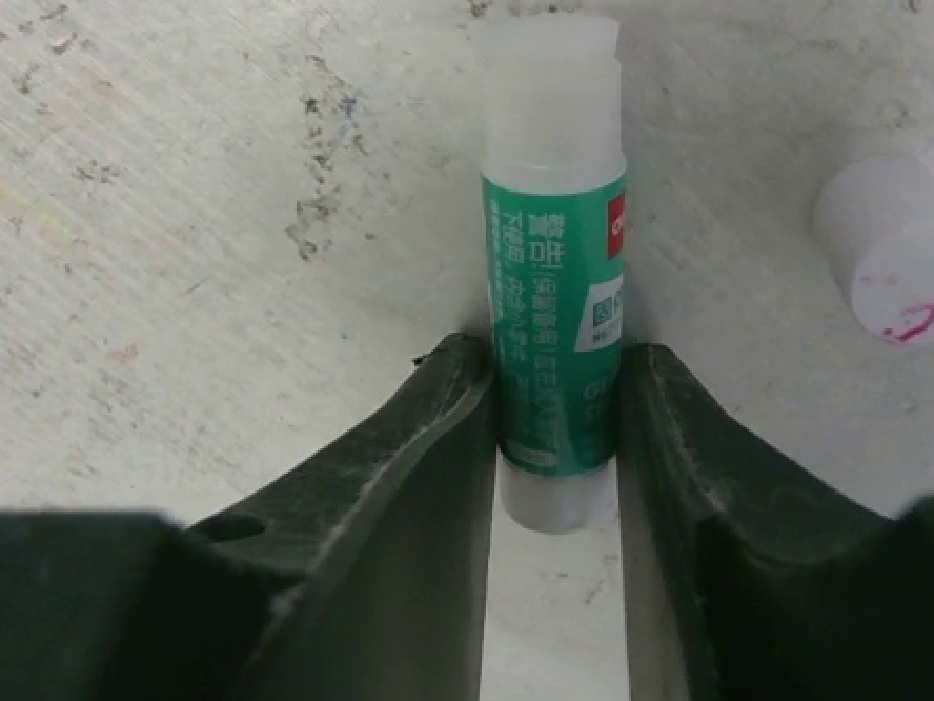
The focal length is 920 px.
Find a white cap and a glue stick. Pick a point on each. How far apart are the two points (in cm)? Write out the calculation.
White cap: at (911, 257), depth: about 11.9 cm
Glue stick: at (552, 156), depth: about 11.5 cm
Offset in the image plane: about 4.8 cm
Depth offset = 11.9 - 11.5 = 0.4 cm
Straight-line distance = sqrt(offset in the image plane^2 + depth offset^2) = sqrt(4.8^2 + 0.4^2) = 4.8 cm
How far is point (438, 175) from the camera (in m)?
0.135
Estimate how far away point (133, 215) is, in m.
0.138
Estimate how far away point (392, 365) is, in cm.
15.2
